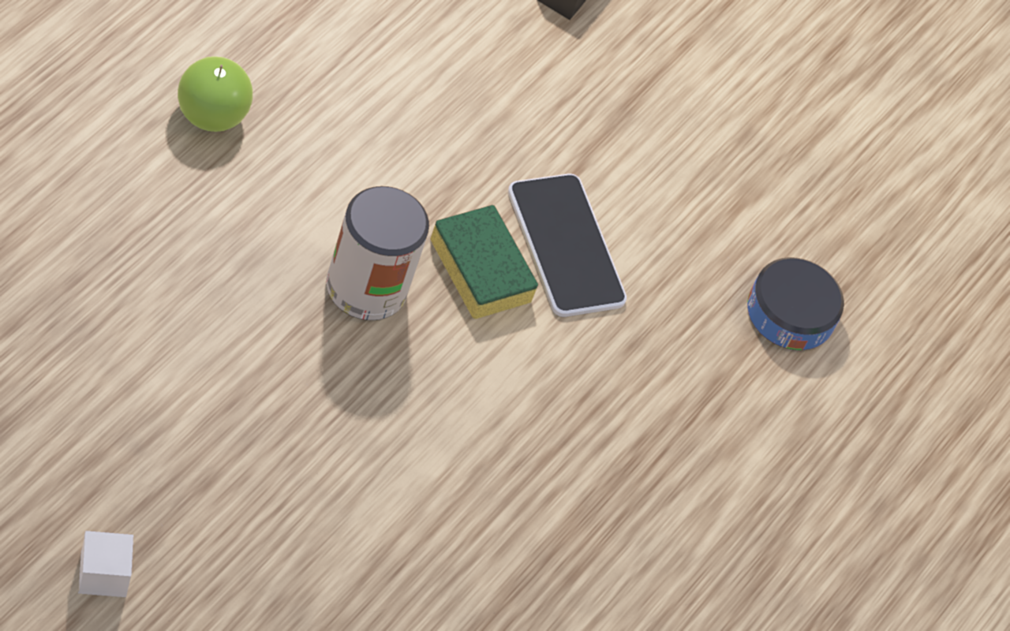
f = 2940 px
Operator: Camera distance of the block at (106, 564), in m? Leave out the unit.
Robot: 2.39
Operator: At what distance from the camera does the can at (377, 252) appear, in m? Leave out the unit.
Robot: 2.53
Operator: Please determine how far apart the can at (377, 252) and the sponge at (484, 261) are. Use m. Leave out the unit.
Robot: 0.15
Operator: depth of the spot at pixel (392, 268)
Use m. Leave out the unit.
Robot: 2.55
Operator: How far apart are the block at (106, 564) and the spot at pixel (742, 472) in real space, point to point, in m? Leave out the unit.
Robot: 0.58
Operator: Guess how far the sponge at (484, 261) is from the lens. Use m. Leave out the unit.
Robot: 2.65
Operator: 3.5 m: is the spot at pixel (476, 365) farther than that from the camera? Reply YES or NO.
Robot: NO
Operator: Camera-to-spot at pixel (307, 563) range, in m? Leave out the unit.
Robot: 2.47
